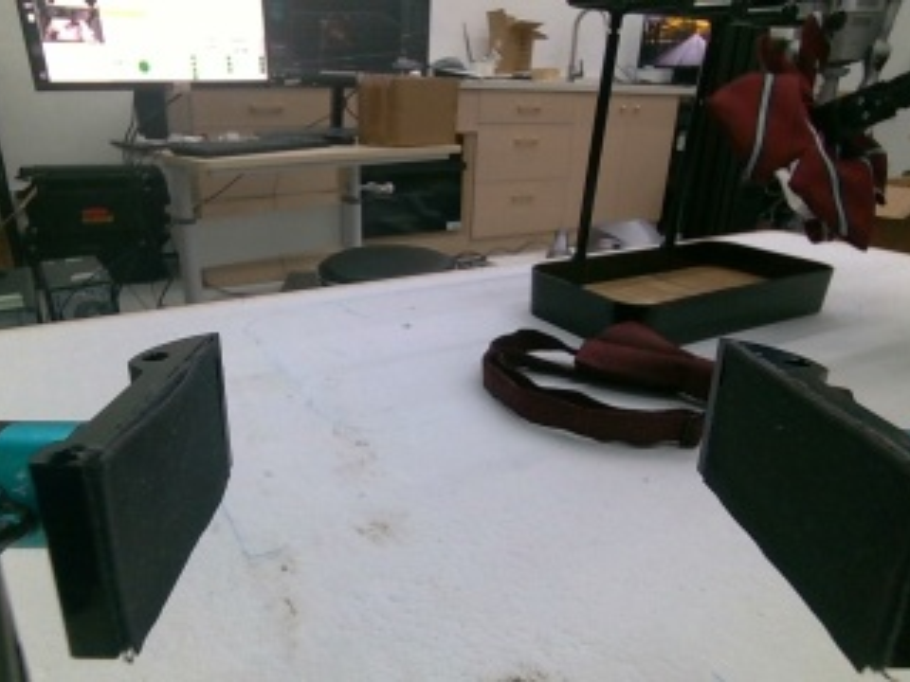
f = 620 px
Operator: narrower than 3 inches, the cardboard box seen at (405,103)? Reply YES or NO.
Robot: NO
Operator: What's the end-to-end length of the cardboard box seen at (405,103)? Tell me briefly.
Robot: Somewhere around 10.0 inches.
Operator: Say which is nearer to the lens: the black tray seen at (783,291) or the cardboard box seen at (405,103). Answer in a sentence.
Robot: Pretty sure it's the black tray.
